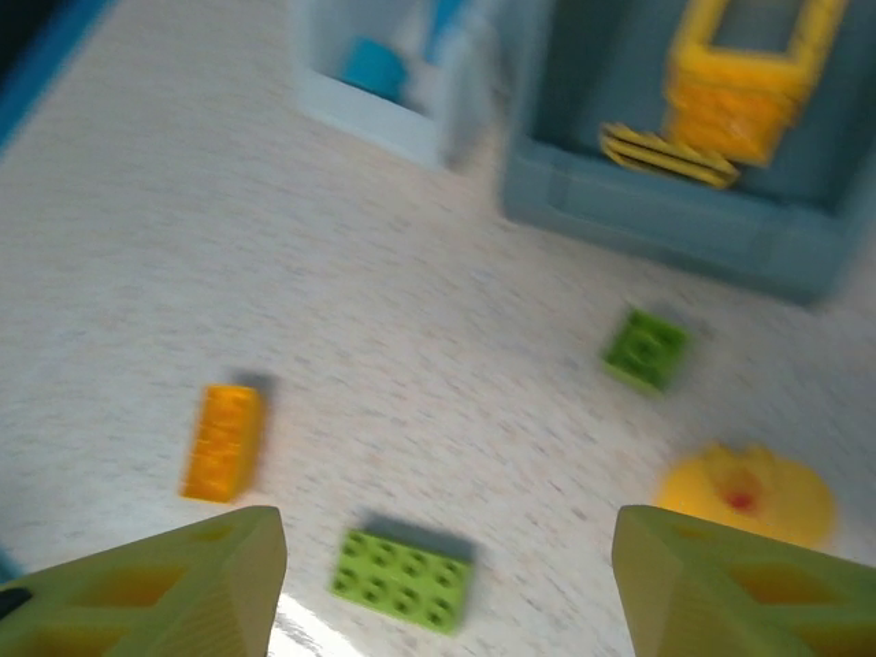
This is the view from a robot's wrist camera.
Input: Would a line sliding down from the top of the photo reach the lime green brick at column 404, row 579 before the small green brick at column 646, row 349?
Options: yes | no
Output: no
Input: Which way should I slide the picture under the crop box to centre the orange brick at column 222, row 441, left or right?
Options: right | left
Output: right
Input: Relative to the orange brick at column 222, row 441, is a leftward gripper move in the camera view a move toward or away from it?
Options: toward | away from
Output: toward
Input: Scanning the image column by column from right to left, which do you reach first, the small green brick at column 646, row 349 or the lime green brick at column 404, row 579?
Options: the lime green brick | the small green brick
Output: the small green brick
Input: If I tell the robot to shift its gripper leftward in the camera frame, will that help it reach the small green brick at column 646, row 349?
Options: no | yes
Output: no
